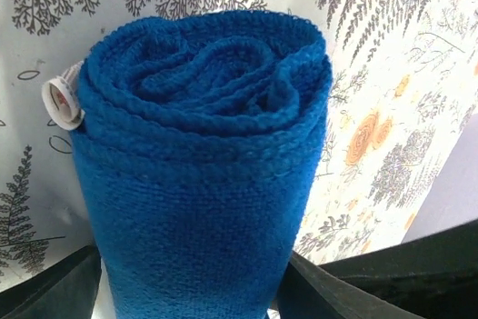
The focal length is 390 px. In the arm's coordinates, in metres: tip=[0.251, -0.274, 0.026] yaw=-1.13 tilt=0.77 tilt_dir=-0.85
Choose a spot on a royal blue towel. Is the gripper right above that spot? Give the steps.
Royal blue towel: at (204, 87)
Where the gripper would land: (184, 254)
Gap right in the picture ≈ -0.007 m (measured parallel to the ground, though from here the point appears right of the landing spot)
Gap up in the picture ≈ 0.072 m
Picture right, in the arm's axes = (cos(yaw), sin(yaw)) = (cos(-1.13), sin(-1.13)) = (0.427, -0.904)
Picture up, in the arm's axes = (-sin(yaw), cos(yaw)) = (0.904, 0.427)
Move = gap right * picture right + gap up * picture up = -0.007 * (0.427, -0.904) + 0.072 * (0.904, 0.427) = (0.062, 0.037) m
Target = tip + move = (0.251, -0.274) + (0.062, 0.037) = (0.313, -0.237) m
Length of the move = sqrt(0.062^2 + 0.037^2) = 0.072 m
Lined up (within 0.02 m)? 0.072 >= 0.02, so no
